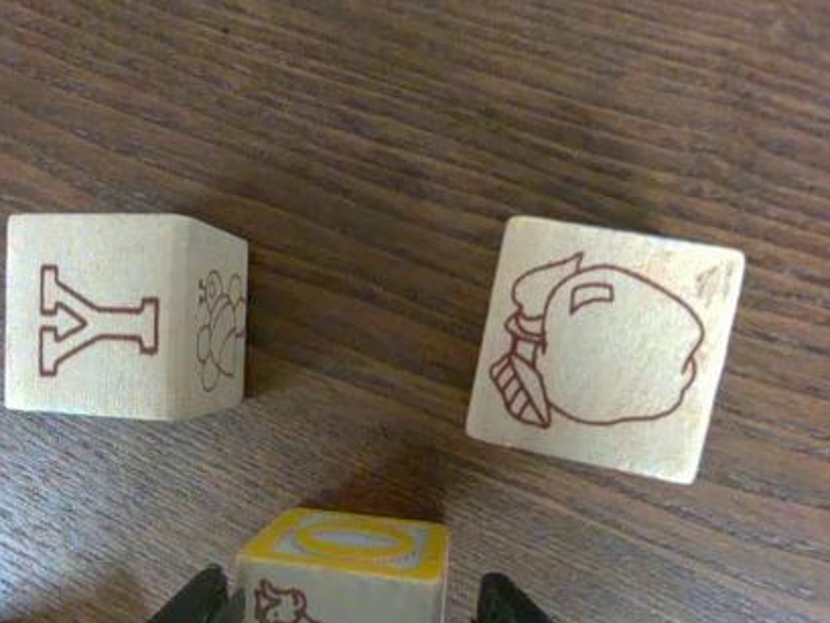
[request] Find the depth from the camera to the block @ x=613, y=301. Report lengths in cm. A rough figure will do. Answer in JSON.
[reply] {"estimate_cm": 8}
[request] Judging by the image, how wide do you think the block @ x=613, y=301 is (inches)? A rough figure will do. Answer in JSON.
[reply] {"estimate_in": 1}
